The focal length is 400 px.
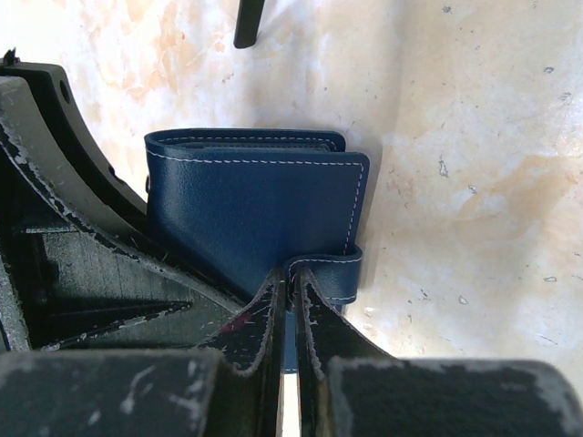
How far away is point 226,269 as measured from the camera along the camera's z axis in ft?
0.470

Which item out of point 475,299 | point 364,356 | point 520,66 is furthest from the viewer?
point 475,299

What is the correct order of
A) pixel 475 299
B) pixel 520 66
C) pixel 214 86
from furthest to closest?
pixel 214 86 → pixel 475 299 → pixel 520 66

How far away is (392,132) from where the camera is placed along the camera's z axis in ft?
0.462

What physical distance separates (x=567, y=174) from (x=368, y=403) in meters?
0.109

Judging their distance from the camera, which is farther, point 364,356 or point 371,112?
point 371,112

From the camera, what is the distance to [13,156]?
0.309 ft

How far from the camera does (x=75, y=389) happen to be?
0.105ft

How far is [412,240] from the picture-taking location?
144 mm

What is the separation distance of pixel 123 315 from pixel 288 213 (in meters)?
0.066

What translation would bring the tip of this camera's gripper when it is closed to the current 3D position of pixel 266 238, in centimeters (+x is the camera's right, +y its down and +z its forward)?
(-0.9, -1.4, -0.8)

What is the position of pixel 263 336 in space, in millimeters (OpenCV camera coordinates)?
(-6, 25, 84)

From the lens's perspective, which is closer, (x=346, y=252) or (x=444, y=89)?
(x=444, y=89)

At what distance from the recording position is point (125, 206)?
0.140m

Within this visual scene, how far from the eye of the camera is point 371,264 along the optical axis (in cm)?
15.8

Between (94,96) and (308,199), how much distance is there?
0.738 ft

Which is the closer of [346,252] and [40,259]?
[40,259]

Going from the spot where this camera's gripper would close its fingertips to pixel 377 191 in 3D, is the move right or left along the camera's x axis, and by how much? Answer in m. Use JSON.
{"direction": "right", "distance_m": 0.033}

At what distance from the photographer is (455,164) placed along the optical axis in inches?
5.04

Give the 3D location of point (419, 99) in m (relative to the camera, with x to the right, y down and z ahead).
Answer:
(0.043, -0.040, 0.132)

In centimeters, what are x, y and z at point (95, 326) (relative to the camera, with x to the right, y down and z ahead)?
(-6.5, 3.6, 13.1)

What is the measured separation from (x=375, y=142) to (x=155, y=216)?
3.26 inches

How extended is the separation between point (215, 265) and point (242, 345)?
0.067m

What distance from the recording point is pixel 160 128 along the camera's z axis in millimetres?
238

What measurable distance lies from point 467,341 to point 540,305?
0.095 feet

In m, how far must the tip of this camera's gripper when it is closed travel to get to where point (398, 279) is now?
0.041

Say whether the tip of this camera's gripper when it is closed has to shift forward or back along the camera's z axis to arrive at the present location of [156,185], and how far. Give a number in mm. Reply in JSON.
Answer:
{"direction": "back", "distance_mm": 19}
